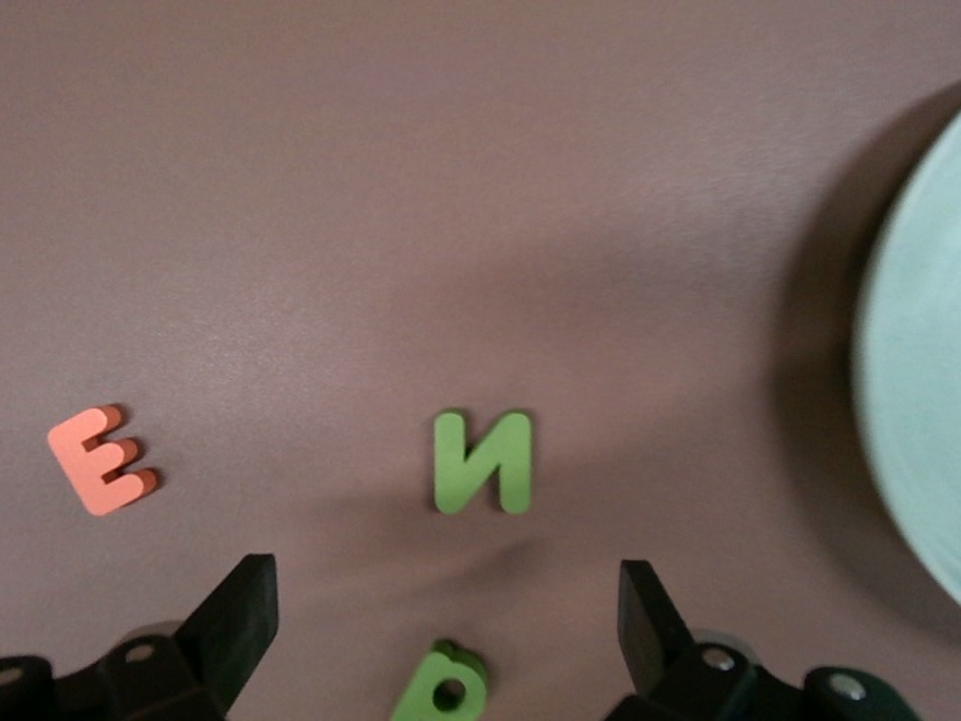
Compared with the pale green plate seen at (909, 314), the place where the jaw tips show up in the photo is lower.
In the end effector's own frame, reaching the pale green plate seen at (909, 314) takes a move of 14.3 centimetres right, 7.7 centimetres up and 2.3 centimetres forward.
